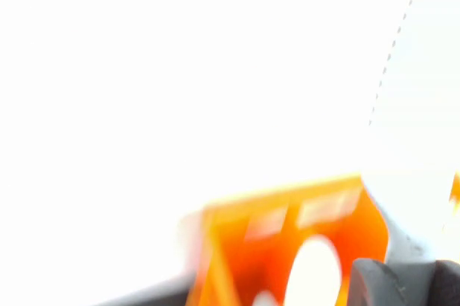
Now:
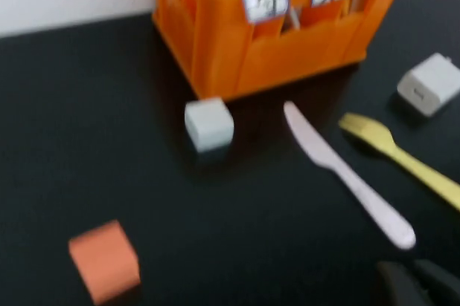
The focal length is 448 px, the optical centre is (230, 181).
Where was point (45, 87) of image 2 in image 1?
out of view
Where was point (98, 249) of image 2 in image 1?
out of view
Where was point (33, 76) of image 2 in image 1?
out of view
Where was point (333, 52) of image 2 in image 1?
out of view
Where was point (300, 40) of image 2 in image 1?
out of view
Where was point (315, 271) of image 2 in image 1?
out of view
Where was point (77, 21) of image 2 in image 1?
[95, 298]
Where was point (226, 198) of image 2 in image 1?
out of view
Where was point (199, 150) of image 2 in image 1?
out of view
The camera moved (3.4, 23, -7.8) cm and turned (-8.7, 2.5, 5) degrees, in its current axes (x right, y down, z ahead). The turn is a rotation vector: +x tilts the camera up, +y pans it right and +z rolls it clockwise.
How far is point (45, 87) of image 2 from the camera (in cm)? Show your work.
Match in image 1: out of view, so can't triangulate
Depth by eye: about 44.0 cm
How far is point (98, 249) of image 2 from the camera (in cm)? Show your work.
Match in image 1: out of view, so can't triangulate
Depth by eye: about 32.2 cm
